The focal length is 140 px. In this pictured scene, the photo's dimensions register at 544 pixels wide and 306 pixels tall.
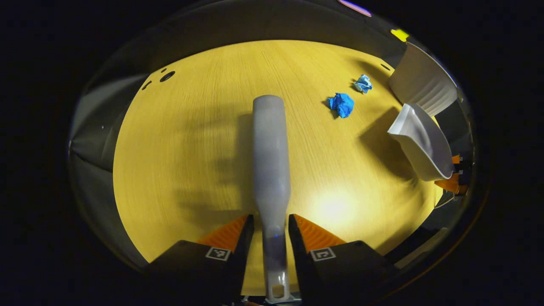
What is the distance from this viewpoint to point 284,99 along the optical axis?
0.634ft

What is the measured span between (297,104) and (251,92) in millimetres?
75

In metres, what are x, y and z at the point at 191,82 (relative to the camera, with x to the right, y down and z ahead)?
(-0.156, -0.162, 0.193)

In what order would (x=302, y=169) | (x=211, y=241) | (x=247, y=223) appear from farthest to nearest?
(x=302, y=169), (x=247, y=223), (x=211, y=241)

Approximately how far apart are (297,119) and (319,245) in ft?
0.567

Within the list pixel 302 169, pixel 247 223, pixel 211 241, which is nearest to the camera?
pixel 211 241

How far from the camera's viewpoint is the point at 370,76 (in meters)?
0.239

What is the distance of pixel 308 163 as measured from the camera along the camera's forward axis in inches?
6.62

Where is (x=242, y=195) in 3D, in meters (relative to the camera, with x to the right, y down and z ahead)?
(-0.035, 0.054, 0.152)

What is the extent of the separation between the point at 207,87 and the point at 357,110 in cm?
27.2

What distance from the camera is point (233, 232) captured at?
95mm

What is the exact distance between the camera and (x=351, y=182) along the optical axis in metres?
0.162

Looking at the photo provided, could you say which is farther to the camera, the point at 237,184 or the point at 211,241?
the point at 237,184

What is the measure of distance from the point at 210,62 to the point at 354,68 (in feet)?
1.188

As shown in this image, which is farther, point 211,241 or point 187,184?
point 187,184

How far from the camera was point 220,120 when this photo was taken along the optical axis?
0.584 feet

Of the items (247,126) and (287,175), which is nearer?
(287,175)

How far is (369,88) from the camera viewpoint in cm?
19.7

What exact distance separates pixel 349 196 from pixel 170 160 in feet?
0.851

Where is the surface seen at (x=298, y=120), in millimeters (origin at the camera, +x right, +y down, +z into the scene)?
(39, -56, 185)

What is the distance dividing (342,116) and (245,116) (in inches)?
5.80

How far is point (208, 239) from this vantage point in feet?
0.253

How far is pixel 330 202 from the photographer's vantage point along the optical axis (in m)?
0.153
